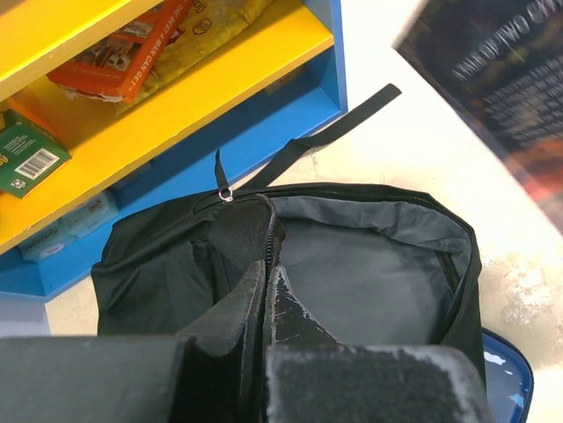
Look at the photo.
the spot at (248, 332) z distance from camera - 7.7 cm
nearer to lens (the spot at (35, 244) / the spot at (77, 57)) - the spot at (77, 57)
sensor-to-spot at (257, 109) distance - 50.6 cm
